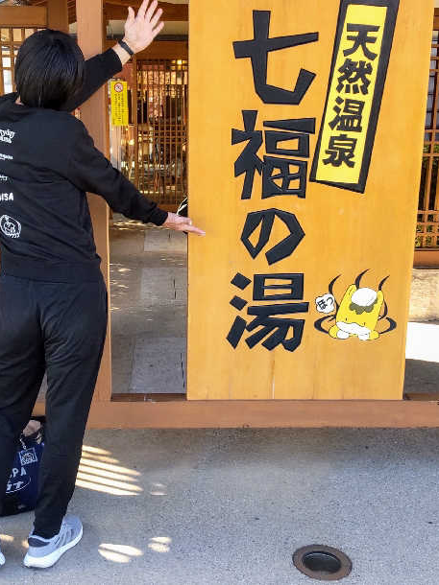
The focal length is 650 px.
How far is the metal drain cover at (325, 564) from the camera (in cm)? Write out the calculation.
Endpoints: (292, 559), (352, 565)
Actual size ≈ 27.8 cm
Apparent size = √((352 − 292)² + (565 − 559)²) = 60 px
Depth = focal length × actual size ÷ apparent size = 650 × 27.8 ÷ 60 = 301.2 cm
